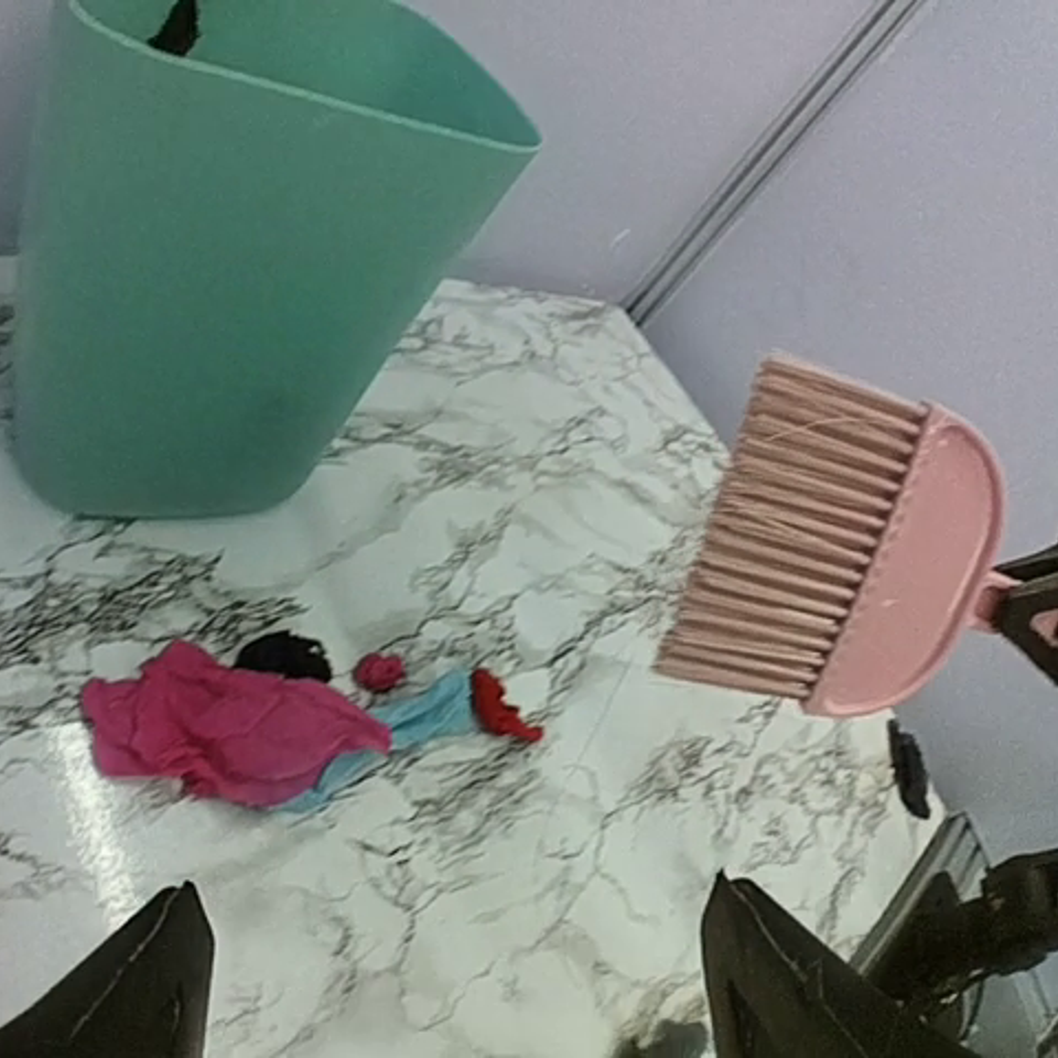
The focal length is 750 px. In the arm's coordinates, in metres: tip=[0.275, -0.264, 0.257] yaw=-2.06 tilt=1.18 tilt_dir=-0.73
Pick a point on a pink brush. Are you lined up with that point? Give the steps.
Pink brush: at (840, 574)
Where the gripper would land if lowered straight down: (176, 996)
Offset right in the image ~ 0.152 m
Offset up in the image ~ 0.116 m
Image right, in the arm's axes = (cos(yaw), sin(yaw)) = (cos(-2.06), sin(-2.06)) = (-0.470, -0.883)
Image up, in the arm's axes = (-sin(yaw), cos(yaw)) = (0.883, -0.470)
Move = offset right * image right + offset up * image up = 0.152 * (-0.470, -0.883) + 0.116 * (0.883, -0.470) = (0.031, -0.189) m
Goal = tip + move = (0.275, -0.264) + (0.031, -0.189) = (0.306, -0.453) m
Length of the move = sqrt(0.031**2 + (-0.189)**2) = 0.192 m
Lined up (within 0.02 m)? 0.192 >= 0.02, so no
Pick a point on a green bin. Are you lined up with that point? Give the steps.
Green bin: at (247, 208)
Where the gripper would land if lowered straight down: (176, 996)
Offset right in the image ~ -0.059 m, after correcting for the viewing angle (in raw pixels, the point is right of the landing spot)
Offset up in the image ~ 0.222 m
Image right, in the arm's axes = (cos(yaw), sin(yaw)) = (cos(-2.06), sin(-2.06)) = (-0.470, -0.883)
Image up, in the arm's axes = (-sin(yaw), cos(yaw)) = (0.883, -0.470)
Move = offset right * image right + offset up * image up = -0.059 * (-0.470, -0.883) + 0.222 * (0.883, -0.470) = (0.224, -0.052) m
Goal = tip + move = (0.275, -0.264) + (0.224, -0.052) = (0.499, -0.316) m
Length of the move = sqrt(0.224**2 + (-0.052)**2) = 0.230 m
Lined up (within 0.02 m)? 0.230 >= 0.02, so no
